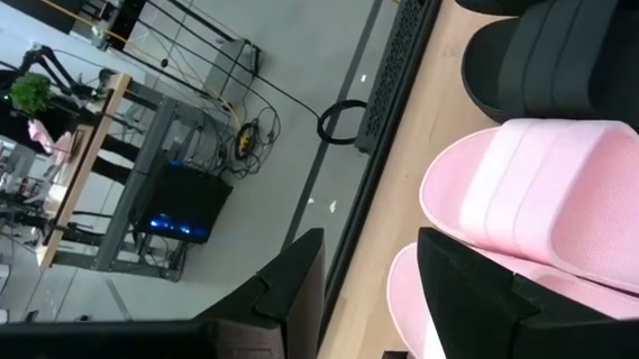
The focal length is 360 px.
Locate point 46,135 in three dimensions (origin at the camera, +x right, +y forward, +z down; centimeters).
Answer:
(-162.0, 220.2, -26.4)

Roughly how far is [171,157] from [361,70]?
4.560ft

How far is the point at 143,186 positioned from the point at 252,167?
0.698 m

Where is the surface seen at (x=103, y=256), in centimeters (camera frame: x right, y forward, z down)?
(-138.1, 237.5, 49.3)

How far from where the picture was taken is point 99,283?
3756 millimetres

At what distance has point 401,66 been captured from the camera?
612mm

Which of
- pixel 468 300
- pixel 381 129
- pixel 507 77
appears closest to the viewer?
pixel 468 300

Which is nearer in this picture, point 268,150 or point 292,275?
point 292,275

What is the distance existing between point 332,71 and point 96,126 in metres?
1.482

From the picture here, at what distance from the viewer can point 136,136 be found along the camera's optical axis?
247.1 centimetres

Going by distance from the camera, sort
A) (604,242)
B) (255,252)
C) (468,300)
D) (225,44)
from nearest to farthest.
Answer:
1. (468,300)
2. (604,242)
3. (255,252)
4. (225,44)

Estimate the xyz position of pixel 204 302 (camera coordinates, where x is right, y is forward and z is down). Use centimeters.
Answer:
(-74.4, 239.7, 80.1)

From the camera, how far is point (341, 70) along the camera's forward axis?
2.140 metres

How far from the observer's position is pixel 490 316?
6.4cm

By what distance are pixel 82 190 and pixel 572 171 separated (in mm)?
2566

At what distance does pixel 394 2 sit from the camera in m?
1.991

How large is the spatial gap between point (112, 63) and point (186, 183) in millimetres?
1123

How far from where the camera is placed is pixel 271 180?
2296 mm

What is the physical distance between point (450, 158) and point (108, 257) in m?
2.620

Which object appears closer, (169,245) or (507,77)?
(507,77)

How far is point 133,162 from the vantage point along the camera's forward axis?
2.395 metres

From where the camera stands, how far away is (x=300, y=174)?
6.923 feet

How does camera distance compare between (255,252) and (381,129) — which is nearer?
(381,129)
